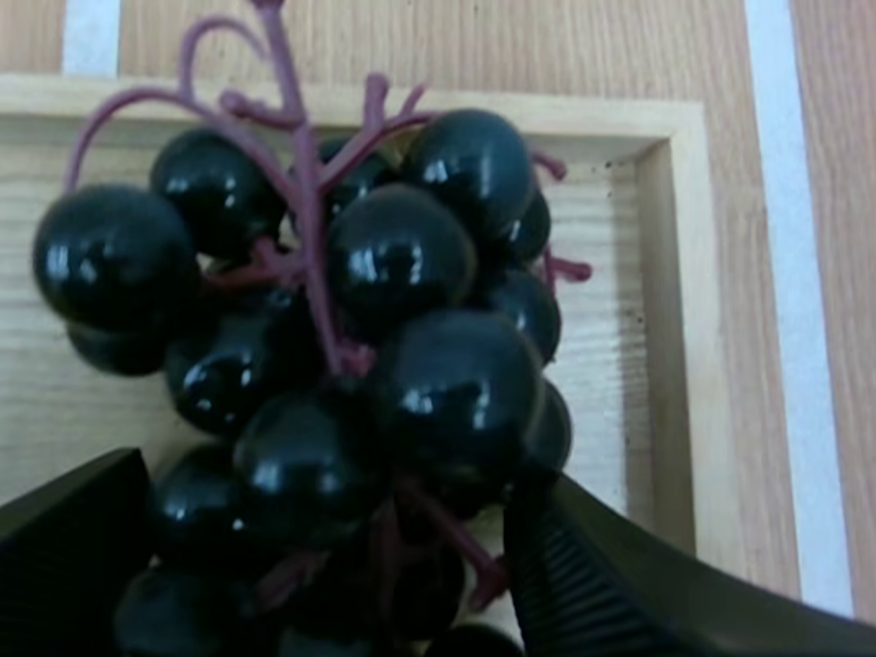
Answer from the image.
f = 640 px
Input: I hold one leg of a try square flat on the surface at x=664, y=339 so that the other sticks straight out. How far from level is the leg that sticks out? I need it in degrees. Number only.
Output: 6
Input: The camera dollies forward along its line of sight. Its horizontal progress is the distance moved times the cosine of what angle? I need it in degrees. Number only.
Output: 81
